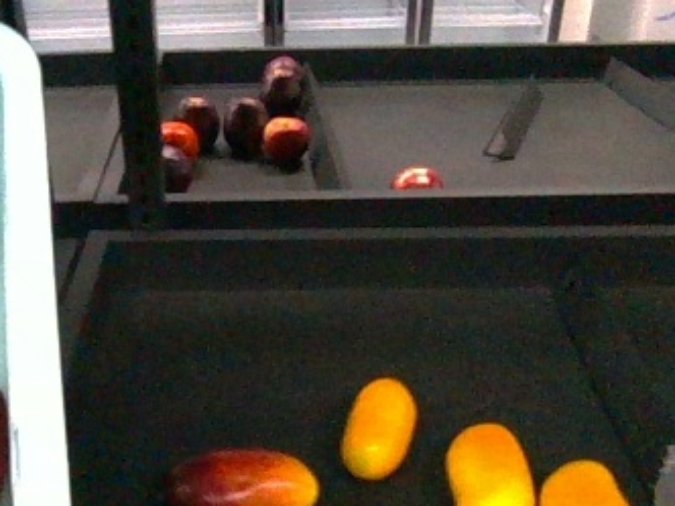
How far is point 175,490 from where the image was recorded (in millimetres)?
601

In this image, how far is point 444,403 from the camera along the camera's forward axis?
31.39 inches

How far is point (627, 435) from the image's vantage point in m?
0.763

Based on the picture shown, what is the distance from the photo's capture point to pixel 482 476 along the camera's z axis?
66.0cm

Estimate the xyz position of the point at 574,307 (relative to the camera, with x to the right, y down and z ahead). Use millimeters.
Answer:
(259, 62, 929)

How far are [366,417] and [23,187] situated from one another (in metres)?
0.467

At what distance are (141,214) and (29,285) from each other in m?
0.524

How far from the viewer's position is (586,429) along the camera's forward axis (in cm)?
77.5

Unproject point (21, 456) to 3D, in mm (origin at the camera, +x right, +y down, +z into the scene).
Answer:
(-111, 71, 271)

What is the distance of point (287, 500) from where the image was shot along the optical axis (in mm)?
622

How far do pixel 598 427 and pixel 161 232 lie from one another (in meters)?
0.467

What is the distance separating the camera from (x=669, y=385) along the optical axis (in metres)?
0.862

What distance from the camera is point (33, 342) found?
0.289 m

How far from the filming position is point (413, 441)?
745 millimetres

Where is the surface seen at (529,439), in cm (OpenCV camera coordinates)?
(17.3, 17.1, 75.6)

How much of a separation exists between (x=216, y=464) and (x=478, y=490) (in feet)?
0.684
